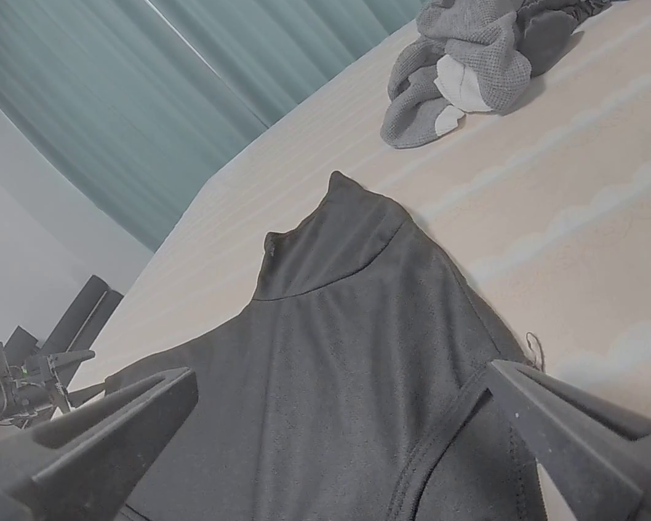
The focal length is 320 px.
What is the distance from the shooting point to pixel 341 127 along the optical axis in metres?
0.545

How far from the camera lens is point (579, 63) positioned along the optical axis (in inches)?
8.02

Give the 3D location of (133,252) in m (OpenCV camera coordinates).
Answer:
(-1.553, -0.028, 2.356)

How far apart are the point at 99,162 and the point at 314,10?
5.803ft

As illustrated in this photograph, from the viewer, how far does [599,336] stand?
111 millimetres

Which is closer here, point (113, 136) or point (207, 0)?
point (207, 0)

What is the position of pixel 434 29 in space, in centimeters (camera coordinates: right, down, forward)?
(12.2, -25.1, 28.3)

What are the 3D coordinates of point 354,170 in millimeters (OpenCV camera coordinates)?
(37, -112, 385)

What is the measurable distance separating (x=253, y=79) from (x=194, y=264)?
1.219 metres

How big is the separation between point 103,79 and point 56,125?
0.589m

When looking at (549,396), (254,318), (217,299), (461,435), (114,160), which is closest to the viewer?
(549,396)

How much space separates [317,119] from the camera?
0.739m

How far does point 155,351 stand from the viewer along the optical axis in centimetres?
46.9

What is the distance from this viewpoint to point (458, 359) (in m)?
0.149

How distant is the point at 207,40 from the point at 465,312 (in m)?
1.728

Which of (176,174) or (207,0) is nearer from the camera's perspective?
(207,0)

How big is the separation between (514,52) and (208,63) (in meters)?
1.629

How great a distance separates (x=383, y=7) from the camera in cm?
111.4

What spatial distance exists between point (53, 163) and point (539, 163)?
113.69 inches

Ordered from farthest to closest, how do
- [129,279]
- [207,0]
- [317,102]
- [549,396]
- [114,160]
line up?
1. [129,279]
2. [114,160]
3. [207,0]
4. [317,102]
5. [549,396]

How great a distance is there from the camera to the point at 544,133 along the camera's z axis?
0.196m

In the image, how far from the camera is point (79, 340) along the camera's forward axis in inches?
72.03

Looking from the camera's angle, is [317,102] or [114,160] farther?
[114,160]
